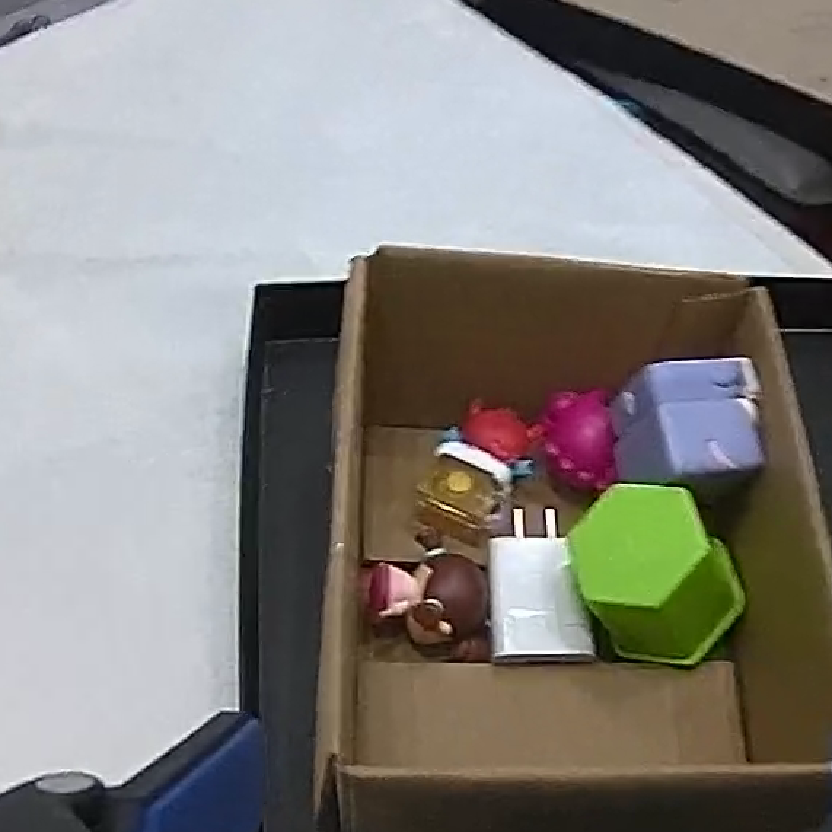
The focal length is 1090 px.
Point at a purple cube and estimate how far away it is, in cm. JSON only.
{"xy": [688, 421], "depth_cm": 38.0}
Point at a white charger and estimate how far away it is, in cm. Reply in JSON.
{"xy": [541, 611], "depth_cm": 38.7}
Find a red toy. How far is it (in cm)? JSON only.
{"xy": [485, 426], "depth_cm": 42.9}
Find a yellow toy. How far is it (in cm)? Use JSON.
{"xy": [458, 493], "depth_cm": 40.9}
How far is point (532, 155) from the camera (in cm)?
60.1
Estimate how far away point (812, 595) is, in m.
0.34
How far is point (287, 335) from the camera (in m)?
0.48
